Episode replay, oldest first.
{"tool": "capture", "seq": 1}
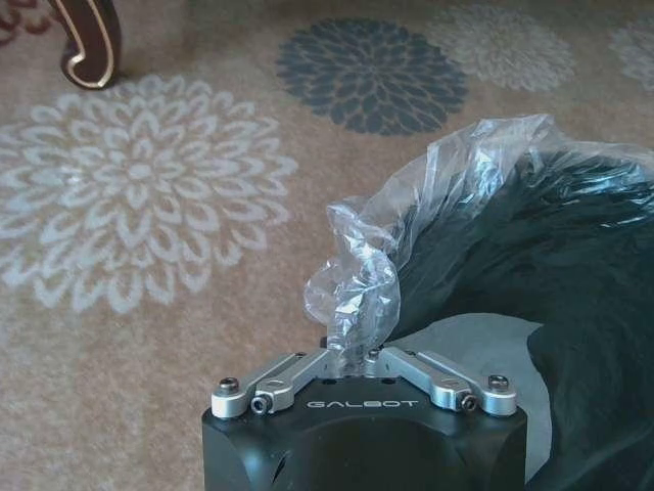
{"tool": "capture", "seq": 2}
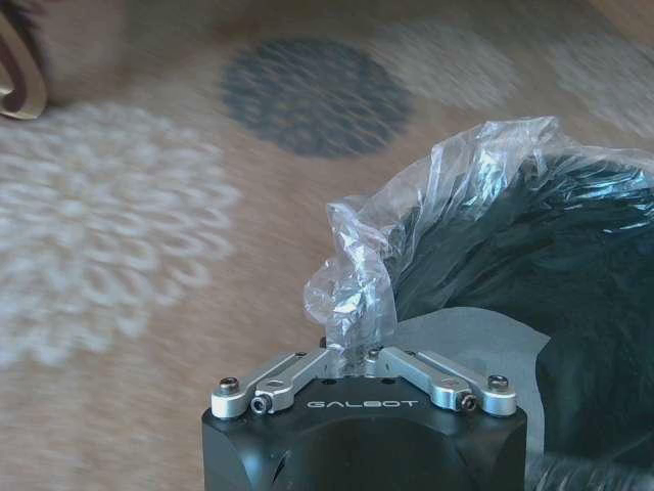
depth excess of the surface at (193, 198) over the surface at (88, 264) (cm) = 8
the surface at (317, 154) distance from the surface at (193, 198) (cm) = 22
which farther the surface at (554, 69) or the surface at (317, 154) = surface at (554, 69)
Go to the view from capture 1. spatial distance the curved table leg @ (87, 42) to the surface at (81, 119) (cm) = 11
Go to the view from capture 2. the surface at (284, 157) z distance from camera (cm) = 67
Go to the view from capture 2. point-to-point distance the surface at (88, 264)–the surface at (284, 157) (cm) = 33
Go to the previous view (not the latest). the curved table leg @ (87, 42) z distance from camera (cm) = 60
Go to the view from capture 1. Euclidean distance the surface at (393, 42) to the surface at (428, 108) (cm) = 21
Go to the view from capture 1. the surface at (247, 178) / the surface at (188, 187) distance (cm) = 8
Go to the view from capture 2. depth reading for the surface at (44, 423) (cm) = 41
